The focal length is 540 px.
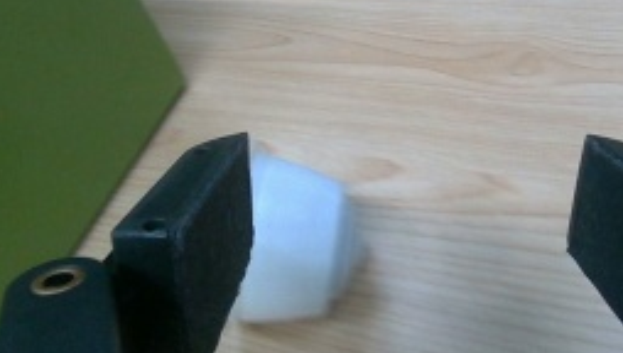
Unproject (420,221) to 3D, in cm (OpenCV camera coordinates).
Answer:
(3.5, 1.5, 17.1)

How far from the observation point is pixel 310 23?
0.248 metres

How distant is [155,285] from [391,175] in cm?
12.3

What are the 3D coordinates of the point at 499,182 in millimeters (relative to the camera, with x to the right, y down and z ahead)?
(62, 2, 172)

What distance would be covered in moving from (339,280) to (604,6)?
6.40 inches

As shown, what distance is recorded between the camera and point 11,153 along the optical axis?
0.548 ft

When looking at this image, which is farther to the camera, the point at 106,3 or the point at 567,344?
the point at 106,3

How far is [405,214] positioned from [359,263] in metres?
0.023

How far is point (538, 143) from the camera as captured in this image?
0.177 meters

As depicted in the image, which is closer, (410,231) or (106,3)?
(410,231)

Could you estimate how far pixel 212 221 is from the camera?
0.272 feet

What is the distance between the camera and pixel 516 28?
0.701 feet

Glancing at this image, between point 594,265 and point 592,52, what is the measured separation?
13.5 cm

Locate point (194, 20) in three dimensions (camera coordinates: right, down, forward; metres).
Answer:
(-0.058, -0.078, 0.270)

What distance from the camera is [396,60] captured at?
0.219 metres

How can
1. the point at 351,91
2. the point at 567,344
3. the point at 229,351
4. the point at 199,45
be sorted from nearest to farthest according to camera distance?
the point at 567,344, the point at 229,351, the point at 351,91, the point at 199,45

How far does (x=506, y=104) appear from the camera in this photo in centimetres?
19.1

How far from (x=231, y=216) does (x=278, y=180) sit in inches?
2.21

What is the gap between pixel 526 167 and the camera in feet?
0.567

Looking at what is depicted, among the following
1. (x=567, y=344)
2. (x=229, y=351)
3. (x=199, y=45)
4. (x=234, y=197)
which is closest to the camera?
(x=234, y=197)

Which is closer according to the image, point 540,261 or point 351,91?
point 540,261

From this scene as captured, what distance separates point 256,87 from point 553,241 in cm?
13.4

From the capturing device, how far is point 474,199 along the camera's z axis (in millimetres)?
171
